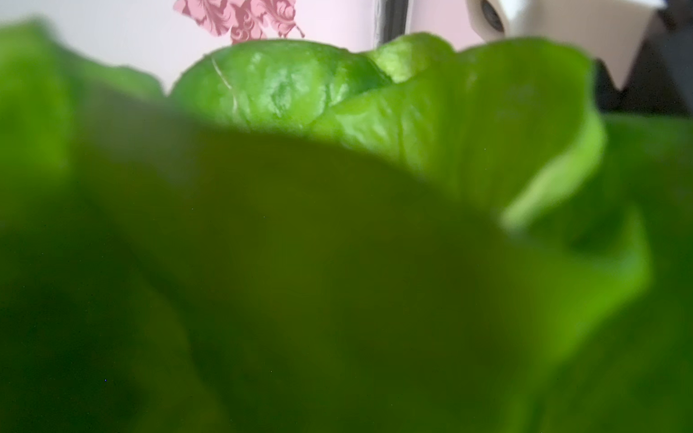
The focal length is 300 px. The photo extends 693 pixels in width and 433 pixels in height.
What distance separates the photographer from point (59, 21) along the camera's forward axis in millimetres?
333

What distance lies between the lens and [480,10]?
128 millimetres

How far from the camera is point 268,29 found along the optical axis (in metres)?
0.465

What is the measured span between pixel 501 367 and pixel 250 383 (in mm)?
49

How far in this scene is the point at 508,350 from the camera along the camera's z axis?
5.9 centimetres

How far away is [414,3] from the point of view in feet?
1.774

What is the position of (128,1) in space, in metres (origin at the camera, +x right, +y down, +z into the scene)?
(-0.240, -0.224, 0.357)

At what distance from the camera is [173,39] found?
398 mm

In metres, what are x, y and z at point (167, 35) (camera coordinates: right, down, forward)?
(-0.218, -0.210, 0.392)

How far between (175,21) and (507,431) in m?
0.489

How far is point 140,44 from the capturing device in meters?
0.380

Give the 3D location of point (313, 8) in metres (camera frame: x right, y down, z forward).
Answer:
(-0.052, -0.320, 0.494)

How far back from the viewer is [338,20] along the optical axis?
533 mm

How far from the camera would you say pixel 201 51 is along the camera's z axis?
16.68 inches
